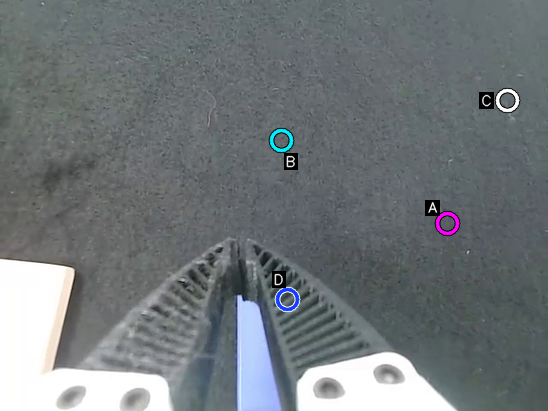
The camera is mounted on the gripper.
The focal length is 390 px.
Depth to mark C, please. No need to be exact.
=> 0.22 m.
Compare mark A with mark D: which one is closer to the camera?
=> Mark D.
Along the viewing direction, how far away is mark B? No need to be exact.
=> 0.20 m.
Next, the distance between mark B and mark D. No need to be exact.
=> 0.11 m.
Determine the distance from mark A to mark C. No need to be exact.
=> 0.08 m.
